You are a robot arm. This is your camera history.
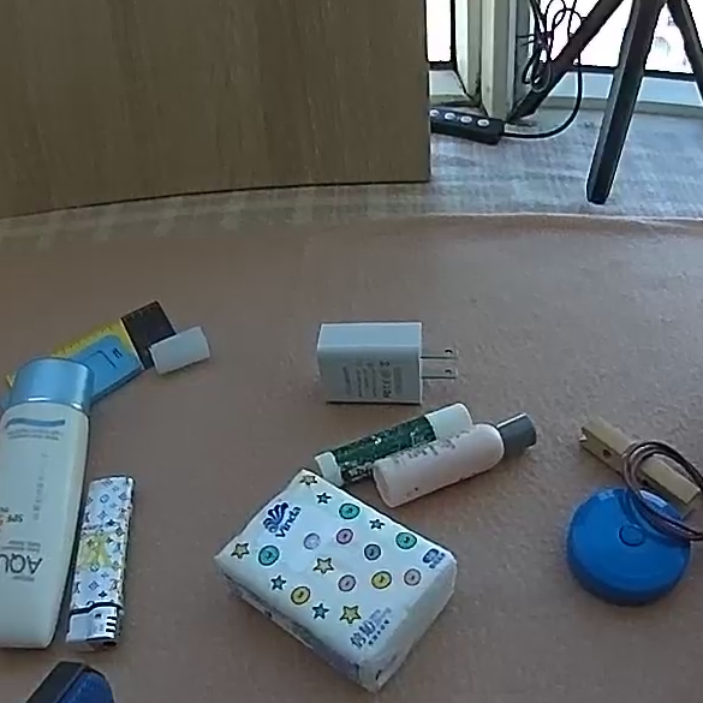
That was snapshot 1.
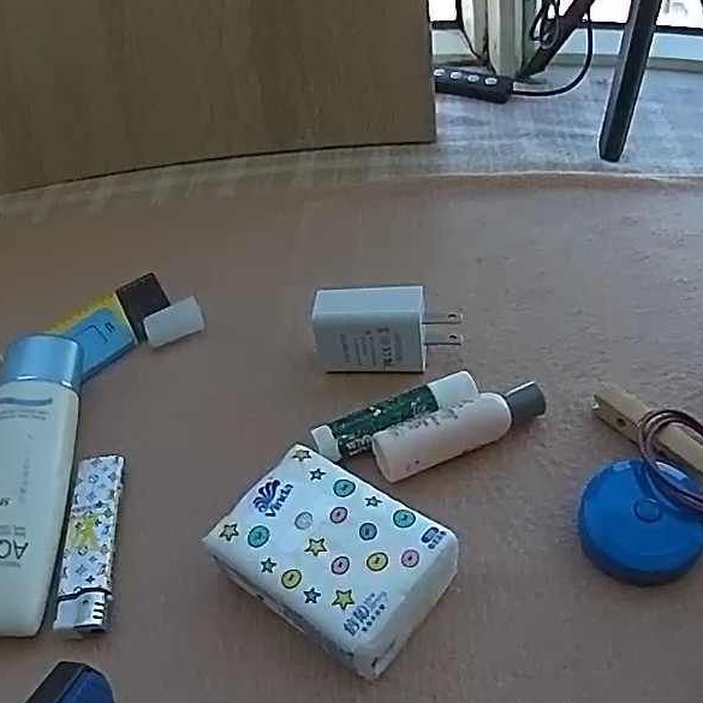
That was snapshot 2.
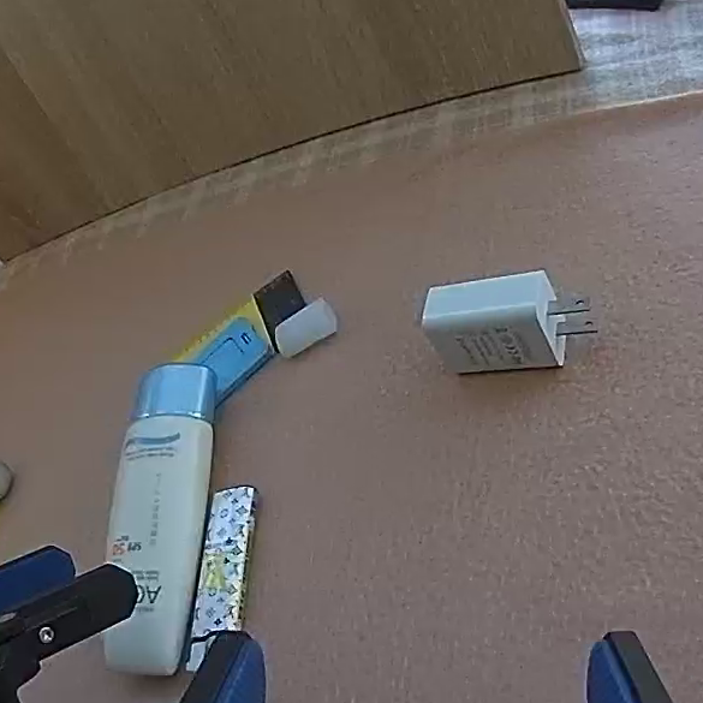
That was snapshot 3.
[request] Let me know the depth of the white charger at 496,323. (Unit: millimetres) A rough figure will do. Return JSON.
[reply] {"result_mm": 267}
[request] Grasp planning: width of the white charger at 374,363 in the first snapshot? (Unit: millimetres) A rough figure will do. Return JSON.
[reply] {"result_mm": 38}
